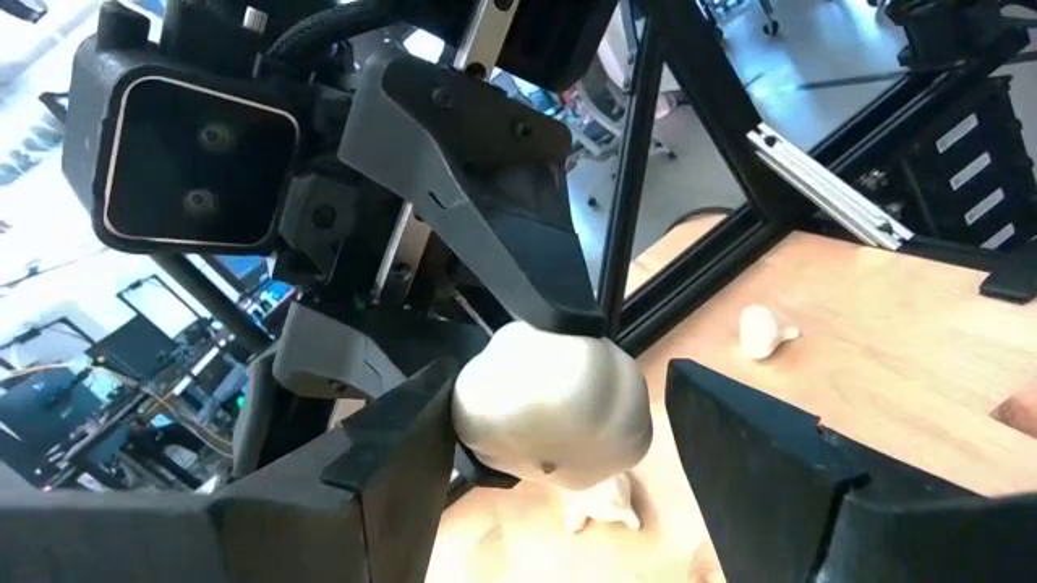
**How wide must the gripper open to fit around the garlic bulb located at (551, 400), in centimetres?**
Approximately 3.6 cm.

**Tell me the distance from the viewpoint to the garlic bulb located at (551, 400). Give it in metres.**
Its depth is about 0.086 m.

